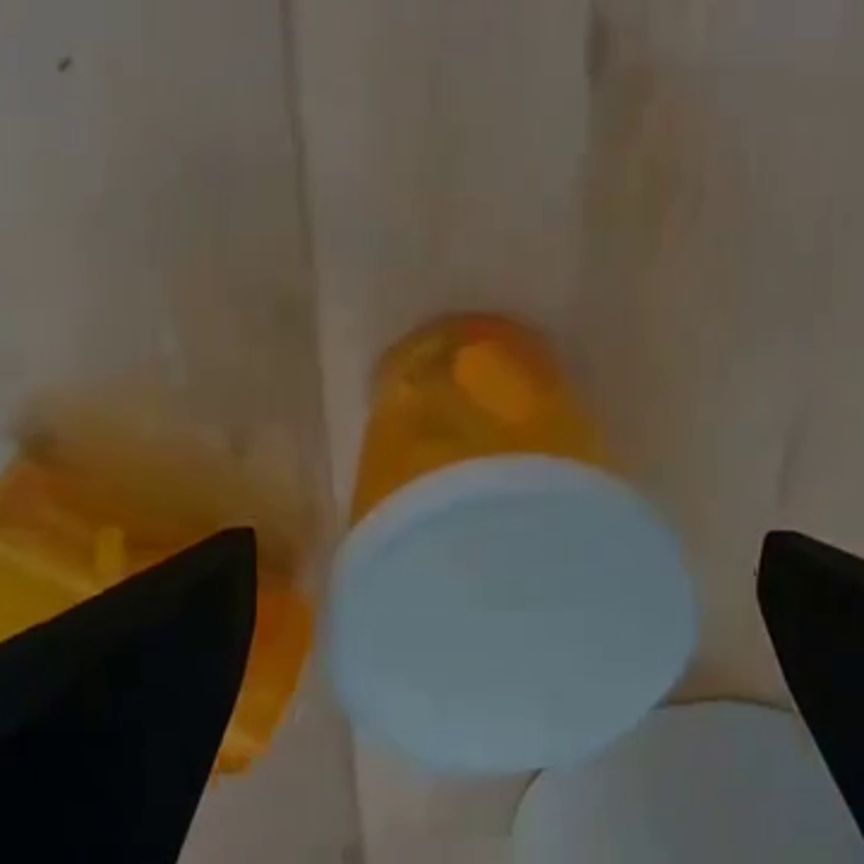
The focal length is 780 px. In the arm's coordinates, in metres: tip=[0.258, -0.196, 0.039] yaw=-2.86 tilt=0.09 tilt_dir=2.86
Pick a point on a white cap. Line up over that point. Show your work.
White cap: pixel (507, 598)
Where the gripper would land: (525, 574)
Gap right in the image ≈ -0.005 m
Gap up in the image ≈ 0.008 m (measured in the arm's xy plane; from this camera angle, the point appears below the landing spot)
Image right, in the arm's axes = (cos(yaw), sin(yaw)) = (cos(-2.86), sin(-2.86)) = (-0.961, -0.278)
Image up, in the arm's axes = (-sin(yaw), cos(yaw)) = (0.278, -0.961)
Move = gap right * image right + gap up * image up = -0.005 * (-0.961, -0.278) + 0.008 * (0.278, -0.961) = (0.007, -0.006) m
New position = tip + move = (0.258, -0.196) + (0.007, -0.006) = (0.265, -0.202) m
Length of the move = sqrt(0.007^2 + (-0.006)^2) = 0.009 m
Lined up to begin with (within 0.02 m)? 0.009 < 0.02, so yes
